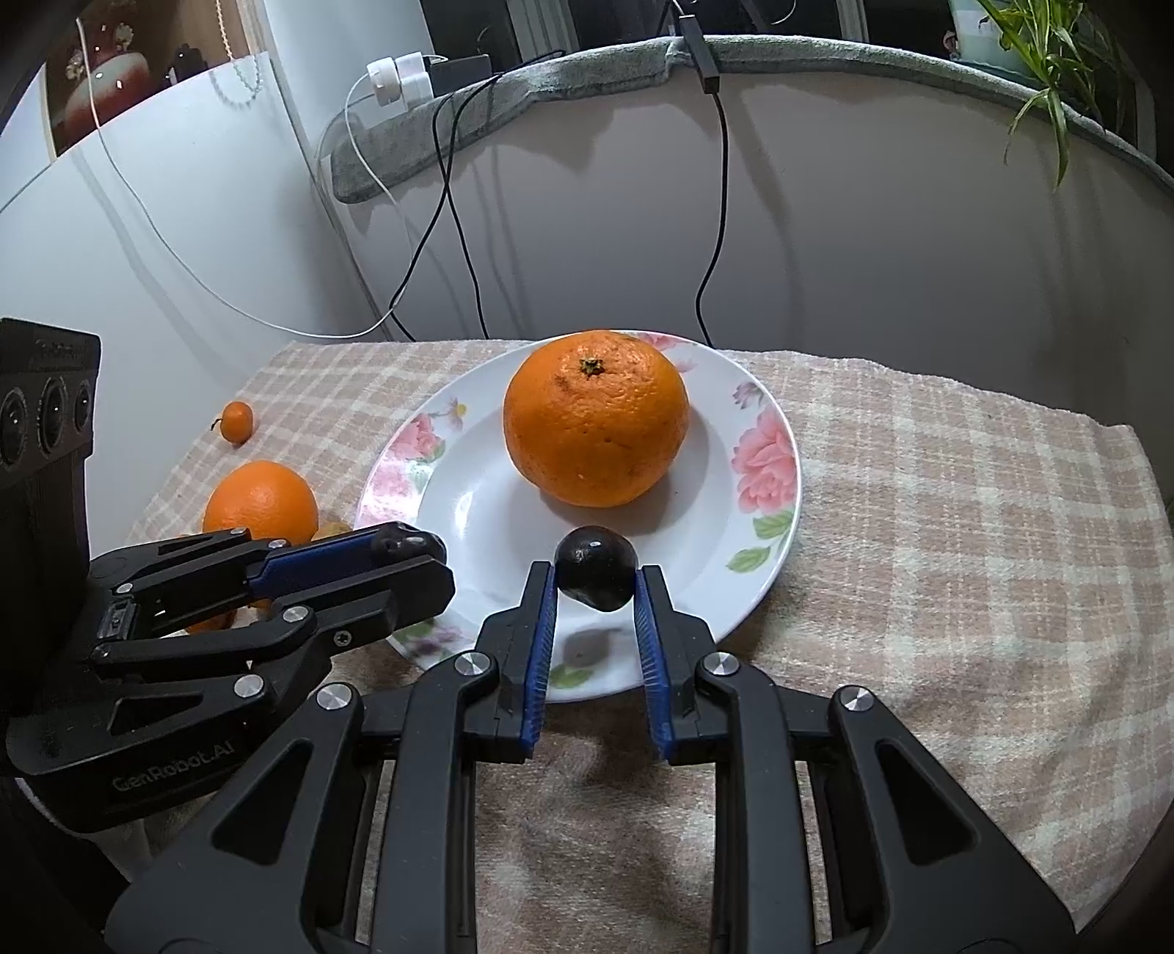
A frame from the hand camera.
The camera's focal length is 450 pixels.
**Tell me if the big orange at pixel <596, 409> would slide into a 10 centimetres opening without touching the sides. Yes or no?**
Yes.

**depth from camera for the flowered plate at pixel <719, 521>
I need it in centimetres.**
15.8 centimetres.

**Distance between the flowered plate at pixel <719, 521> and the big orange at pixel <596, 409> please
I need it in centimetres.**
5.9 centimetres.

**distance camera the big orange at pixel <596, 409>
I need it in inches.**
5.9 inches.

